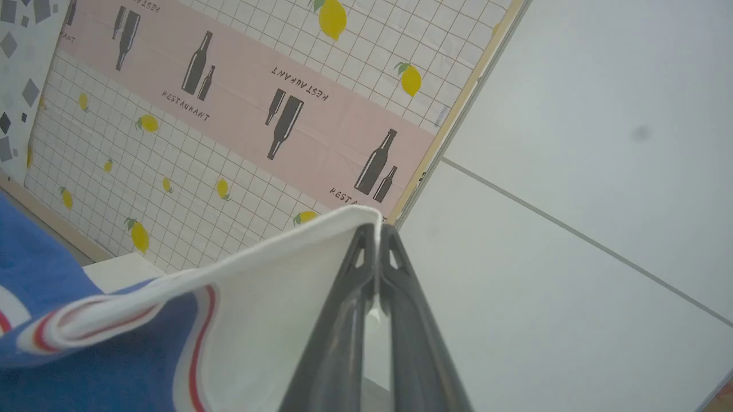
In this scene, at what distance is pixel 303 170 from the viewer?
0.79 m

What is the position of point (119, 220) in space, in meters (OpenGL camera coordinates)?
(-0.825, -0.058, -0.921)

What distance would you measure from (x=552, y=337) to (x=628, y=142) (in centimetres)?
64.3

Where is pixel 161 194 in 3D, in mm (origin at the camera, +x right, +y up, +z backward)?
(-645, 27, -878)

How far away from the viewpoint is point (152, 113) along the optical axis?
0.85m

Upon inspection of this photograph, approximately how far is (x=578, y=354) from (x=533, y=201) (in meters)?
0.53

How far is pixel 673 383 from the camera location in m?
0.84

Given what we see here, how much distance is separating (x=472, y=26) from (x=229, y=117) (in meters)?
0.69

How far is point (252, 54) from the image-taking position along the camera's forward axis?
2.537 feet

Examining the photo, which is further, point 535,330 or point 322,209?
point 535,330

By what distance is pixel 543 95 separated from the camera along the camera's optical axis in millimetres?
831

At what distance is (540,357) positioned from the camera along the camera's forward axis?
35.73 inches

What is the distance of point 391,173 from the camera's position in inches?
29.32

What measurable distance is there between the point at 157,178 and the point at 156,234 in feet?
0.60

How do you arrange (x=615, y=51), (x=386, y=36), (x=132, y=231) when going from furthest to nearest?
(x=132, y=231)
(x=615, y=51)
(x=386, y=36)

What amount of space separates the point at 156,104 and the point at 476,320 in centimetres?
122.5

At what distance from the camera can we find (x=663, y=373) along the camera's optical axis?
84.6cm

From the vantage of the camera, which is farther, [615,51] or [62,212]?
[62,212]

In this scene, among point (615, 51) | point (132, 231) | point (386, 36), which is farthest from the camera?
point (132, 231)

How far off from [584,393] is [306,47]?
1.38m

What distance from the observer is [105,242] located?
3.099 ft

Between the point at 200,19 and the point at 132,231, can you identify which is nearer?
the point at 200,19

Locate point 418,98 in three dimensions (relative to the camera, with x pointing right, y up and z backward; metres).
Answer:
(0.133, 0.265, -0.712)
